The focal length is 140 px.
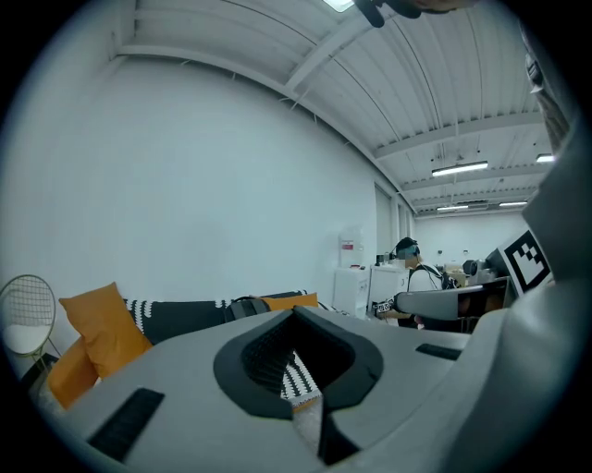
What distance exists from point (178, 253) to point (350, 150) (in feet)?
6.30

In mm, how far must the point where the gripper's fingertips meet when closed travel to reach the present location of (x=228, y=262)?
764

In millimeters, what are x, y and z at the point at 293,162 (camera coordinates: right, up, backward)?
(-7, 584, -1005)

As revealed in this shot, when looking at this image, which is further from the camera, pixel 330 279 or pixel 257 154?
pixel 330 279

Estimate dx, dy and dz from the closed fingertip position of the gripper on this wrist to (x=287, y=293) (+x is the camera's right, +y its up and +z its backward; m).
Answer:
(-0.062, -0.355, -0.861)

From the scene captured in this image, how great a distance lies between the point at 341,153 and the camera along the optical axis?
1.36 metres

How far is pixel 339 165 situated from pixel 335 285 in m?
1.22

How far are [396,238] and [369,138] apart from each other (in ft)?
5.84

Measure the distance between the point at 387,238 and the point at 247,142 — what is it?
2.40 meters

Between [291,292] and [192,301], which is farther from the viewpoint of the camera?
[291,292]

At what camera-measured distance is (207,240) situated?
687 millimetres

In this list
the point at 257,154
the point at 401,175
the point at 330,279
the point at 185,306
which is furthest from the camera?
the point at 401,175

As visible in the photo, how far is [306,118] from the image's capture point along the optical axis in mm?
1070

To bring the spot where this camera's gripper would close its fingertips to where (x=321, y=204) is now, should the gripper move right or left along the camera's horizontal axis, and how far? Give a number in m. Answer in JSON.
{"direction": "right", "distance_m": 0.224}

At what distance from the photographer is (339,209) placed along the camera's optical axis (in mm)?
1314

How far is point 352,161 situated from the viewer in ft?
4.88

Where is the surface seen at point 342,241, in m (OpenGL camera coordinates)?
(0.469, -0.043, -1.319)

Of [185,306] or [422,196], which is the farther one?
[422,196]

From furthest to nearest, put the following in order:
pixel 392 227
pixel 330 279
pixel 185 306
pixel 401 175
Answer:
pixel 392 227, pixel 401 175, pixel 330 279, pixel 185 306

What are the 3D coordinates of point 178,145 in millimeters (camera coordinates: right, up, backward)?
(-629, 502, -547)

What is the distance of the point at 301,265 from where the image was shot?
106.2 centimetres

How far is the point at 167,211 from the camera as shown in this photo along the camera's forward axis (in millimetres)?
554

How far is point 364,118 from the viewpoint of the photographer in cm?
101.0

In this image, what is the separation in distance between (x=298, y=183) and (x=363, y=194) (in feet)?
3.27

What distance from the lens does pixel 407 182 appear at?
6.392ft

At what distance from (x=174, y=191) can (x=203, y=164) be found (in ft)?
0.72

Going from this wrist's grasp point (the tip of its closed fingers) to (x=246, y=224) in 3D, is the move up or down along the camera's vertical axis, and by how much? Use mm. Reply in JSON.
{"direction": "up", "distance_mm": 128}
